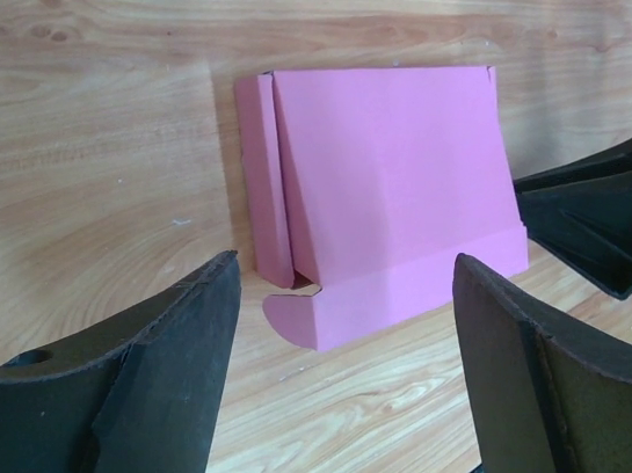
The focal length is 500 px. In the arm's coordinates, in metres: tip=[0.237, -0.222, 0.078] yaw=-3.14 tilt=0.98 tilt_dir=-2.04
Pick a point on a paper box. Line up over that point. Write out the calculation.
Paper box: at (389, 195)
Going straight down, the gripper lands at: (272, 243)
Error right in the image ~ 0.043 m
Error up in the image ~ 0.018 m
Image right, in the arm's axes = (cos(yaw), sin(yaw)) = (cos(-3.14), sin(-3.14)) = (-1.000, -0.002)
Image up, in the arm's axes = (-sin(yaw), cos(yaw)) = (0.002, -1.000)
Move = error right * image right + error up * image up = 0.043 * (-1.000, -0.002) + 0.018 * (0.002, -1.000) = (-0.043, -0.018) m
New position = tip + move = (0.237, -0.222) + (-0.043, -0.018) = (0.194, -0.240) m
Length of the move = sqrt((-0.043)**2 + (-0.018)**2) = 0.047 m
Lined up before moving (within 0.02 m)? 0.047 >= 0.02, so no
